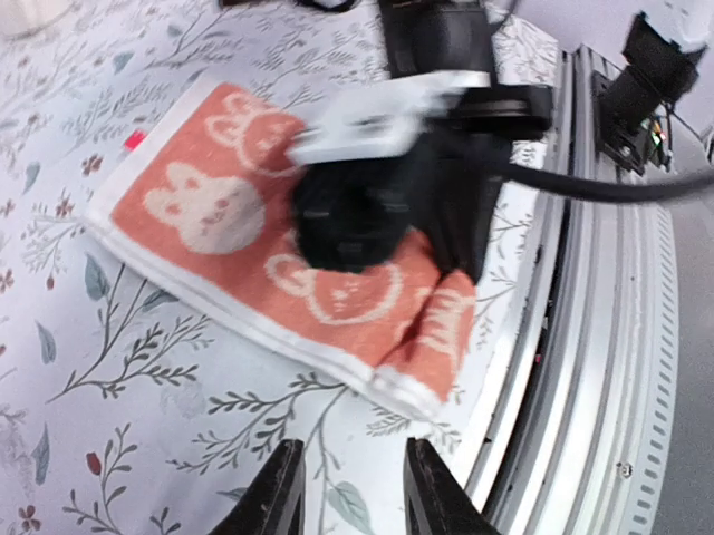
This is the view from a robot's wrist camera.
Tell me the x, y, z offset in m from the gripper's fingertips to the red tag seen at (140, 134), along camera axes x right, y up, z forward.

(-0.143, 0.137, 0.123)

